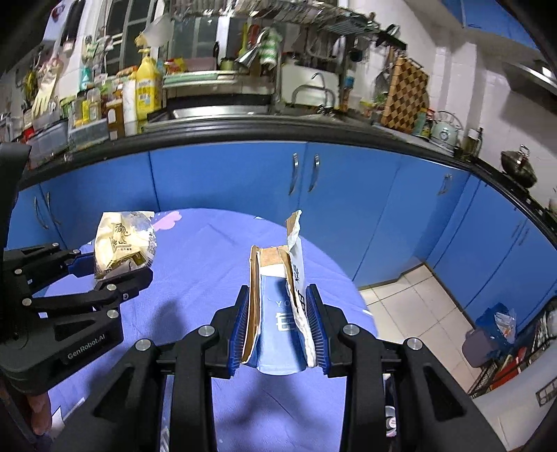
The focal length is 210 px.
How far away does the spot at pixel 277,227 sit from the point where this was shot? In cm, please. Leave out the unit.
43.7

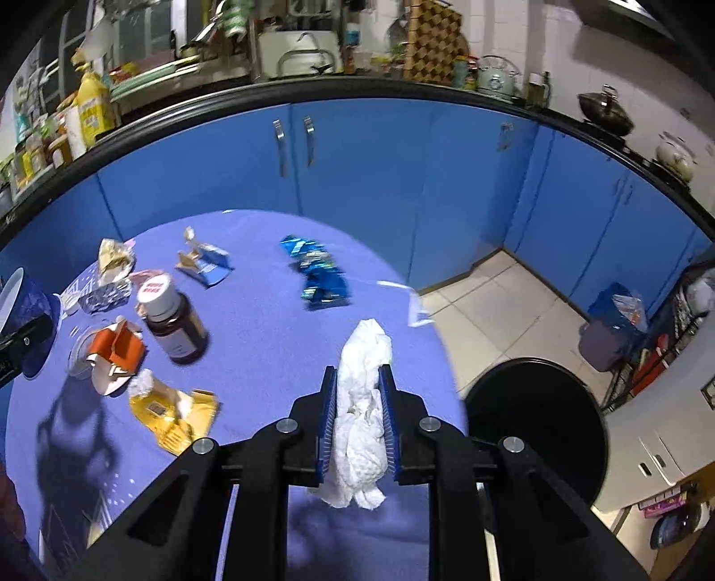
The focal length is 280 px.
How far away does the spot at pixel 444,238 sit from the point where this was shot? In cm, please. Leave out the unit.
93.2

